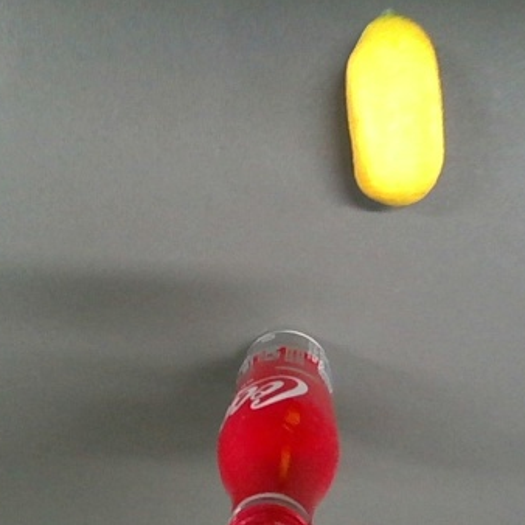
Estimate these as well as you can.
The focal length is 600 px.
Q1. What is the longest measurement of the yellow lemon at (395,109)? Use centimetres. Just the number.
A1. 8.7

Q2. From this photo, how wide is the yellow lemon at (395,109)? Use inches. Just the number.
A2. 1.7

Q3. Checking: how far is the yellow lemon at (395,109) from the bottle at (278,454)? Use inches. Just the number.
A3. 6.3

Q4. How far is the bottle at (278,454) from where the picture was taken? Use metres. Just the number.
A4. 0.215

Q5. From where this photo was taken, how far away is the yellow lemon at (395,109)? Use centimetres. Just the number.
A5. 26.6

